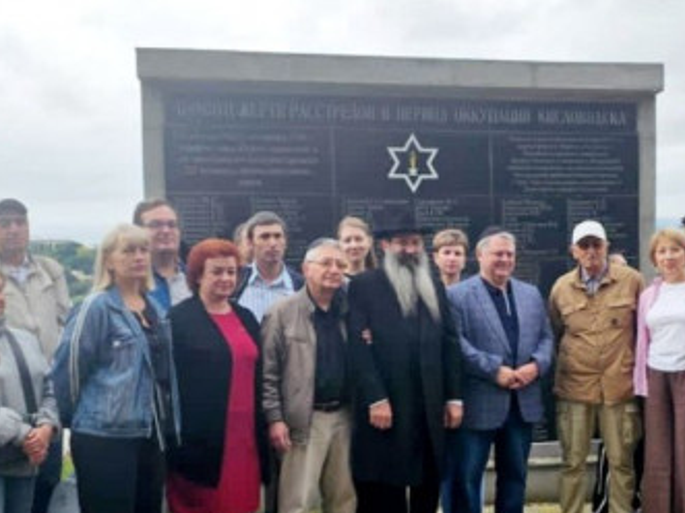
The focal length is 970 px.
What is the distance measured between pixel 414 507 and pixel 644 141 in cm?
376

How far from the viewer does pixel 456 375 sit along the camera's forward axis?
565cm

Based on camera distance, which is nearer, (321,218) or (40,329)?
(40,329)

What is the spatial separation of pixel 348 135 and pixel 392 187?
0.52m

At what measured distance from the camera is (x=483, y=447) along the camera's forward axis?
5.86 m

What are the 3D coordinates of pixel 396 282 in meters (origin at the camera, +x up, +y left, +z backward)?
(-0.15, -0.32, -5.65)

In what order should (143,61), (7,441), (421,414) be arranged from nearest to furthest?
(7,441)
(421,414)
(143,61)

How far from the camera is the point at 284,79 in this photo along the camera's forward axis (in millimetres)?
7500

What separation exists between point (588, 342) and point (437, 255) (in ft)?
3.61

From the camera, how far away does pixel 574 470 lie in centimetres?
593

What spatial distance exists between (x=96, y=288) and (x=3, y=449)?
83cm

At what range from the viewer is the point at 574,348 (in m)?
5.96

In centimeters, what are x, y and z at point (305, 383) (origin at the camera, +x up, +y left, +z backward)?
(-69, 19, -536)

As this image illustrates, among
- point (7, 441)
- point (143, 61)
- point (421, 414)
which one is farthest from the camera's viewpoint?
point (143, 61)

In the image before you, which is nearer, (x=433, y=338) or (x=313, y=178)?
(x=433, y=338)

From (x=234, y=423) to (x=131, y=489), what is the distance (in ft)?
2.09

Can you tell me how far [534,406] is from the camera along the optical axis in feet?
19.1

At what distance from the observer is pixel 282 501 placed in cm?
544

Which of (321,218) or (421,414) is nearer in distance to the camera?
(421,414)

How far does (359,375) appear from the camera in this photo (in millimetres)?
5490

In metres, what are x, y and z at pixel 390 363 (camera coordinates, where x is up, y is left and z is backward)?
(-0.60, -0.28, -5.53)

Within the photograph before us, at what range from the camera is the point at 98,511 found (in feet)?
15.9

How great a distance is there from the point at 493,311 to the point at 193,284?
177 centimetres
